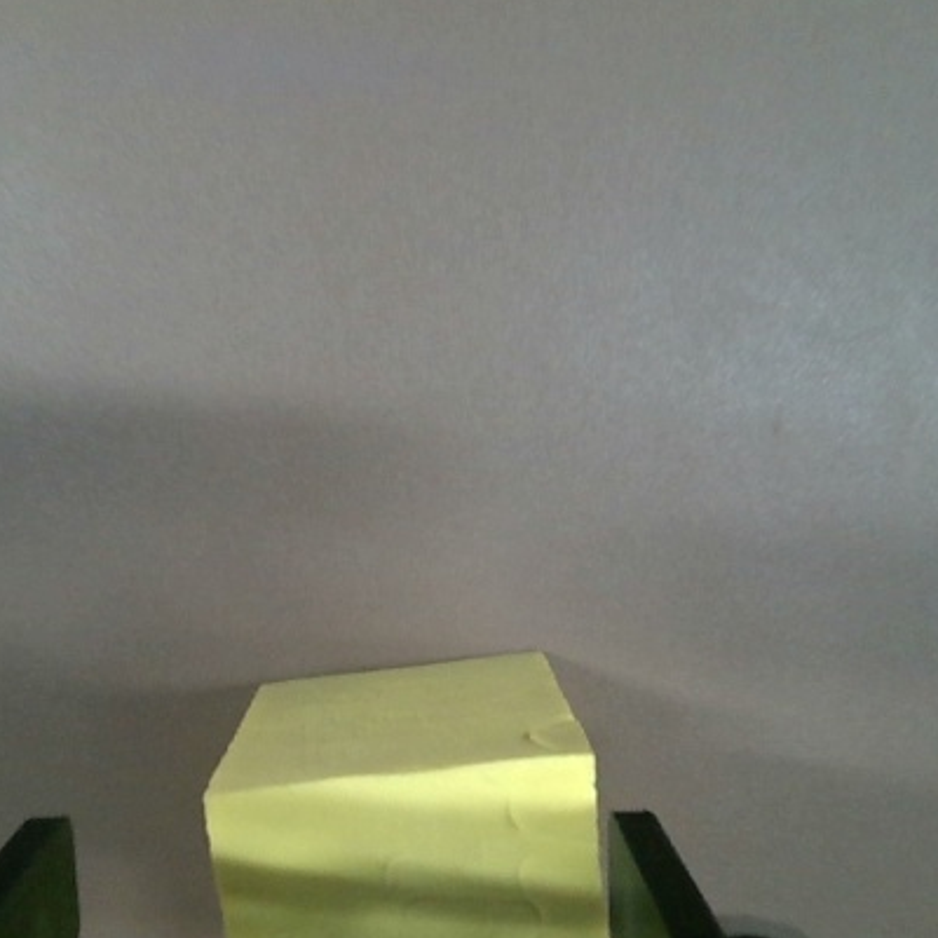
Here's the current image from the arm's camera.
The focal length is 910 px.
Which side would I find the yellow block at (413, 871) on relative to my fingers, left or right? right
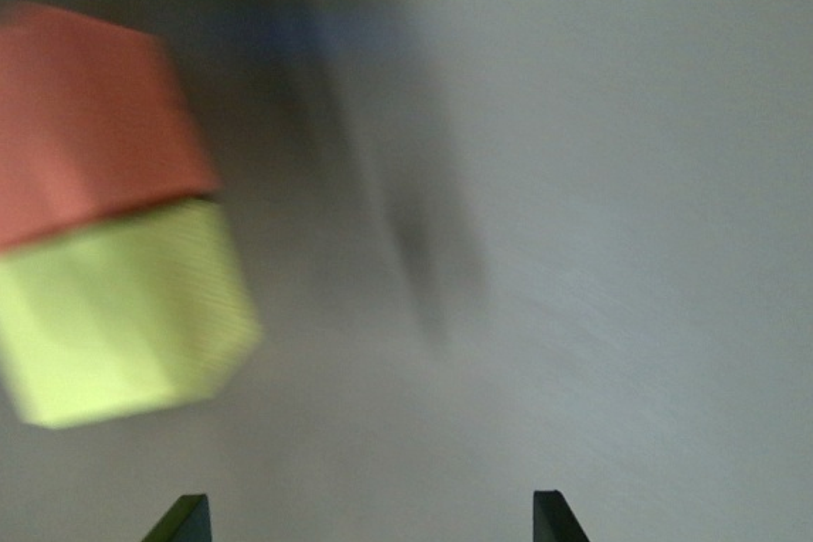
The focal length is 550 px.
Which side would I find the yellow block at (115, 312) on relative to my fingers, left or right? left
